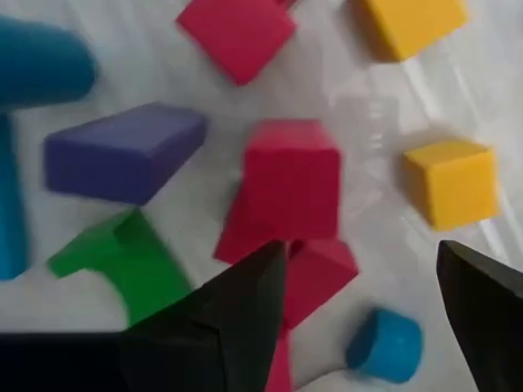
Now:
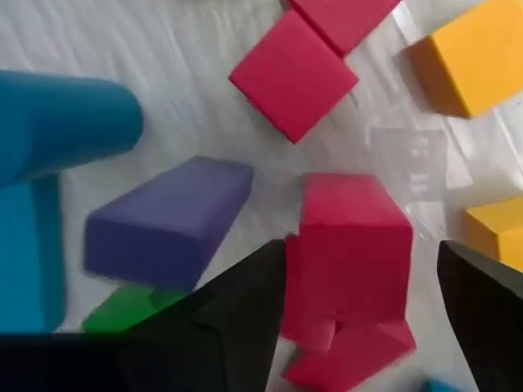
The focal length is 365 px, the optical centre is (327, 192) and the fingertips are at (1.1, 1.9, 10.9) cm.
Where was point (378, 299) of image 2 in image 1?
[316, 216]
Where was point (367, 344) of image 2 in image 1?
[317, 271]
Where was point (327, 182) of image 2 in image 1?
[274, 124]
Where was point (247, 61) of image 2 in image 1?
[194, 4]
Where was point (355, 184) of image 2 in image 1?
[299, 125]
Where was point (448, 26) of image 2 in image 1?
out of view
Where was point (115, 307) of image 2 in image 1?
[81, 246]
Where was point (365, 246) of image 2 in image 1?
[302, 169]
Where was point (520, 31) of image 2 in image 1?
out of view
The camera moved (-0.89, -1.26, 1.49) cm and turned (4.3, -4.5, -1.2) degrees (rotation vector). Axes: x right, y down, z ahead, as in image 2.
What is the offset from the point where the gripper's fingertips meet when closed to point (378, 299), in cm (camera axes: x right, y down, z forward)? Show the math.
Same point in image 1: (316, 216)
Lens distortion: small
Corrected for the turn = (316, 216) rotated by (-4.3, 4.5, 1.2) degrees = (344, 244)
Disparity in y = 244 - 299 = -55 px
Pixels from centre = 244 - 192 = 52 px
Depth = (focal length × move down - pixels from centre × move ahead) / disparity = (365 × (-1.26) - 52 × 1.49) / (-55) = (-459.9 - 77.48) / (-55) = -537.38 / (-55) = 9.8 cm
Right of the camera = (x - centre x) × depth / focal length = (378 - 327) × 9.8 / 365 = 1.4 cm
Down from the camera = (y - centre y) × depth / focal length = (299 - 192) × 9.8 / 365 = 2.9 cm
Offset = (right, down, depth) - fingertips = (1.4, 2.9, 9.8) - (1.1, 1.9, 10.9) = (0.3, 1.0, -1.1) cm
Would the fingertips close on that exact spot? yes
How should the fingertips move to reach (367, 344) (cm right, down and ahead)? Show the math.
Same point in image 1: (317, 271)
Lens distortion: small
Corrected for the turn = (317, 271) rotated by (-4.3, 4.5, 1.2) degrees = (344, 300)
Disparity in y = 300 - 344 = -44 px
Pixels from centre = 300 - 192 = 108 px
Depth = (focal length × move down - pixels from centre × move ahead) / disparity = (365 × (-1.26) - 108 × 1.49) / (-44) = (-459.9 - 160.92) / (-44) = -620.82 / (-44) = 14.1 cm
Right of the camera = (x - centre x) × depth / focal length = (367 - 327) × 14.1 / 365 = 1.5 cm
Down from the camera = (y - centre y) × depth / focal length = (344 - 192) × 14.1 / 365 = 5.9 cm
Offset = (right, down, depth) - fingertips = (1.5, 5.9, 14.1) - (1.1, 1.9, 10.9) = (0.4, 4.0, 3.2) cm
Would the fingertips close on that exact spot? no
